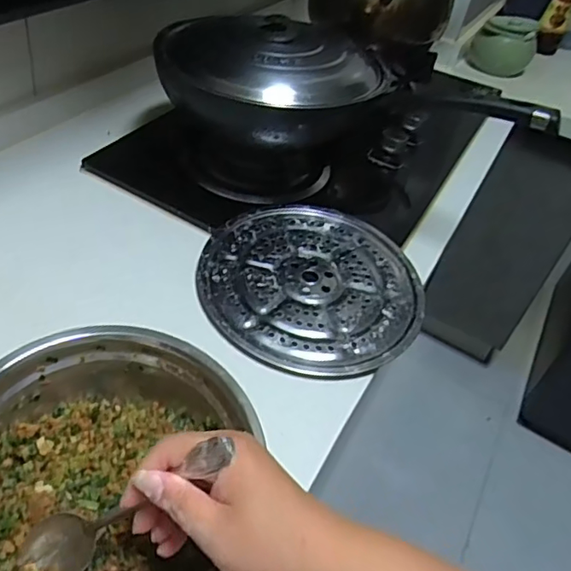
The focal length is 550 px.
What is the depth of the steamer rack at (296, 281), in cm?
64.1
